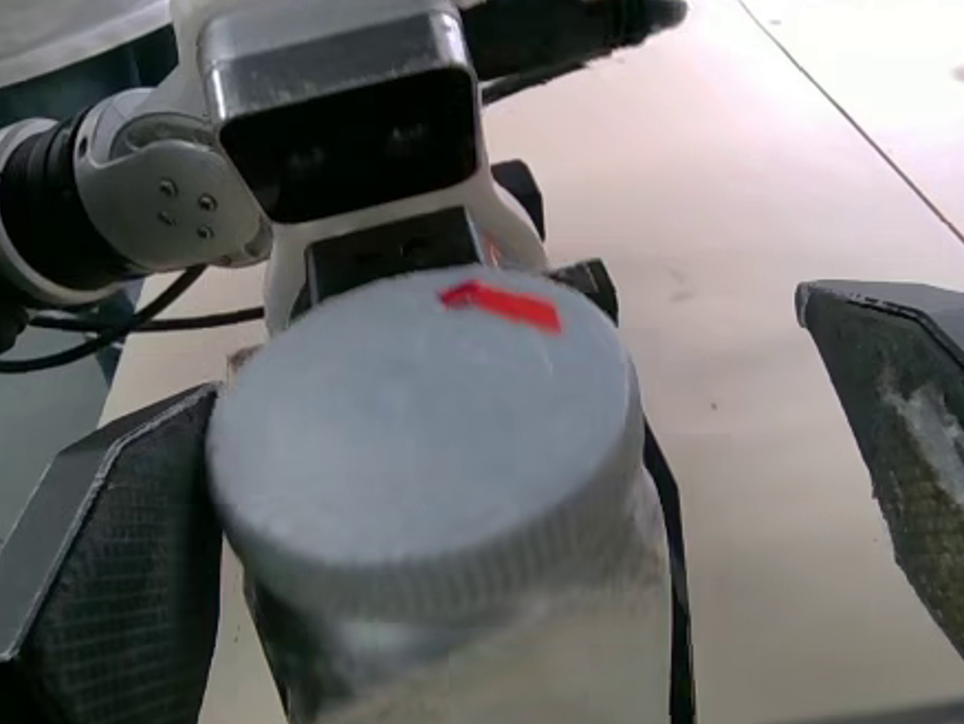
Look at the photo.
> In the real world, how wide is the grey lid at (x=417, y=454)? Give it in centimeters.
Approx. 4.4 centimeters
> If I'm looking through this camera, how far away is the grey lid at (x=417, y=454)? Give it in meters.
Approx. 0.088 meters
